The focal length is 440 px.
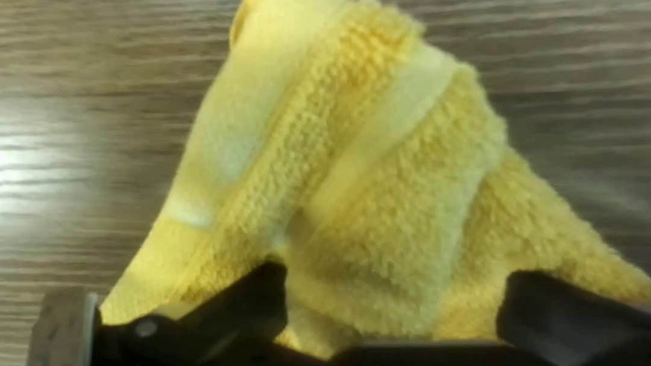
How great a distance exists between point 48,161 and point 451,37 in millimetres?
136

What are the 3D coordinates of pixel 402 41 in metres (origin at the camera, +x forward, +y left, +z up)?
(0.113, -0.019, 0.035)

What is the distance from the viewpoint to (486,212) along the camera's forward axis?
0.125 meters

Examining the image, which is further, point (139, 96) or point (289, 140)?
point (139, 96)

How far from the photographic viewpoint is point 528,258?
0.127 m

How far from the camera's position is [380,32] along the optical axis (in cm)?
11.2

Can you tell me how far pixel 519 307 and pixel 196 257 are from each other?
0.093 m

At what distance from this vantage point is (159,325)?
0.096 metres

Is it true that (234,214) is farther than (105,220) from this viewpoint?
No

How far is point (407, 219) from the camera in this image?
121 mm

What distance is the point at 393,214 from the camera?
12.0 centimetres

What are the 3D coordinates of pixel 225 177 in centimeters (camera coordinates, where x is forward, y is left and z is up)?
(12.2, 2.8, 0.1)

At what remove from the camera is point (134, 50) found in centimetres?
13.2

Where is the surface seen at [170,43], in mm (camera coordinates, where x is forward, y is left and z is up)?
(130, 46, 41)

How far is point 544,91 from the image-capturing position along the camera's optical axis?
13.1cm

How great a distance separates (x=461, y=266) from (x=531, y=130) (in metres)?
0.046

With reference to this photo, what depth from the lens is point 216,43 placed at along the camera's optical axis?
0.434 feet

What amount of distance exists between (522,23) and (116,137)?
125 millimetres

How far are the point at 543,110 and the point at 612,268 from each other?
0.157 feet

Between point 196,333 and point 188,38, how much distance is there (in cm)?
8.4

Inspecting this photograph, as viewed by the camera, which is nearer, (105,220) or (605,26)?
(605,26)
